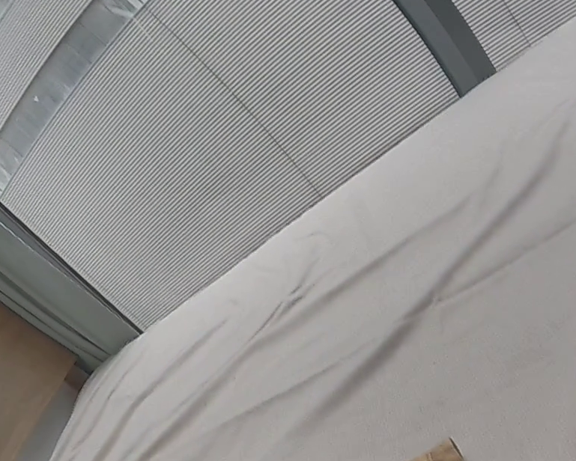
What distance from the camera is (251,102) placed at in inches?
45.49

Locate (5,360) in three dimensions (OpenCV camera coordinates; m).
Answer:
(-0.931, 0.382, 1.014)

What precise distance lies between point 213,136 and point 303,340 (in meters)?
0.79

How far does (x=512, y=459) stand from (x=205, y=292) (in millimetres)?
971

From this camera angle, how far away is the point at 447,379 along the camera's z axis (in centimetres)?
34.9

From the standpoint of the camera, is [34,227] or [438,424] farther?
[34,227]

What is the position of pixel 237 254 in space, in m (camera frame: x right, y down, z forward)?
(-0.162, 0.073, 1.258)

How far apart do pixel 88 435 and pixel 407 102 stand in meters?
1.27

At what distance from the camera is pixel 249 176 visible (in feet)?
3.96

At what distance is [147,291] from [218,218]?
0.37 metres

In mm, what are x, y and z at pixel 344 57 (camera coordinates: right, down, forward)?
(168, -489, 1133)

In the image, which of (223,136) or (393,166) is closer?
(393,166)

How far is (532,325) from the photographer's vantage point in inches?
13.38

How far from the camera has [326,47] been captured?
112.3 centimetres

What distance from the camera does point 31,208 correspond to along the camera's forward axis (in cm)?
121.1

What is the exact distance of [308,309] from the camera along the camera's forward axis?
2.071 ft

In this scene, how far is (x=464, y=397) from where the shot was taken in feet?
1.05

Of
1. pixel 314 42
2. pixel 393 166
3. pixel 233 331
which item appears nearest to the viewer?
pixel 233 331

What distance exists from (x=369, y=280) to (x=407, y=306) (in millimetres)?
112

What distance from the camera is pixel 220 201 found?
122.3 centimetres

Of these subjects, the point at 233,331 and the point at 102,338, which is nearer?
the point at 233,331

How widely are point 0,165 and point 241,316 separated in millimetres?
1062

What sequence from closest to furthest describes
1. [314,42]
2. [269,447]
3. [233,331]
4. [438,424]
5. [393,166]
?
[438,424] < [269,447] < [233,331] < [393,166] < [314,42]
